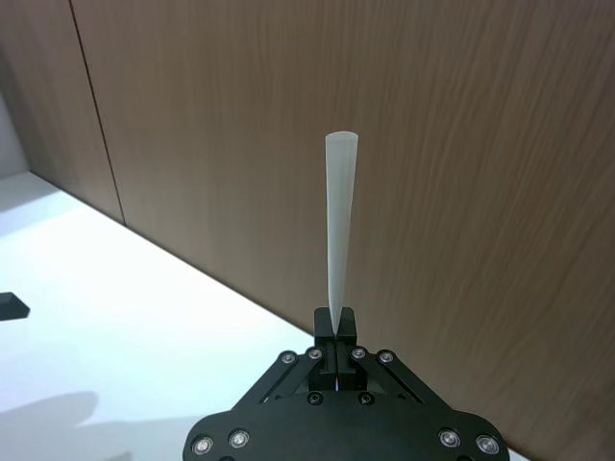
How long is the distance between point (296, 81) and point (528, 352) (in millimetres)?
324

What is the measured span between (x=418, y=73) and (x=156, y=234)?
0.505m

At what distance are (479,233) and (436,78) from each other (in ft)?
0.424

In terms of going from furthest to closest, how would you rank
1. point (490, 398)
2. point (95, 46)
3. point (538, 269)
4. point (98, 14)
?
point (95, 46)
point (98, 14)
point (490, 398)
point (538, 269)

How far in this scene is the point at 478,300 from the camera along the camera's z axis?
1.117ft

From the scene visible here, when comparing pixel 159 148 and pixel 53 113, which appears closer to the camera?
pixel 159 148

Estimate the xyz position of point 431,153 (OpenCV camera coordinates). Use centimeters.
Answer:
(9.9, -6.3, 30.5)

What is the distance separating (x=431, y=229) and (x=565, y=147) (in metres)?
0.119

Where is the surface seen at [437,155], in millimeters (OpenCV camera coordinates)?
(103, -61, 302)

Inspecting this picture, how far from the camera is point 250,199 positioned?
457mm

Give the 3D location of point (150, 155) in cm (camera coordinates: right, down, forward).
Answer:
(-22.7, -10.9, 53.8)

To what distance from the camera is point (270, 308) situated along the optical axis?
536 mm

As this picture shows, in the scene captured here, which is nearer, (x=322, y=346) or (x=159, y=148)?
(x=322, y=346)

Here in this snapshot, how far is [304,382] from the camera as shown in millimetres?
130

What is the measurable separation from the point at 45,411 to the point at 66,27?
1.610 feet

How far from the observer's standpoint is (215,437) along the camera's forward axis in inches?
4.23

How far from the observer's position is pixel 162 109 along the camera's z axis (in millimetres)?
475

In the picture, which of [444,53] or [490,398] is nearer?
[444,53]

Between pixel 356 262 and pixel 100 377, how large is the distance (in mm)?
325

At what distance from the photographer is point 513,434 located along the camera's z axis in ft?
1.268

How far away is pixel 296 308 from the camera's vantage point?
1.649ft

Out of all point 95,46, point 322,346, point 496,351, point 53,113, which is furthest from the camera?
point 53,113

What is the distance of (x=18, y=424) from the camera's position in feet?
1.274
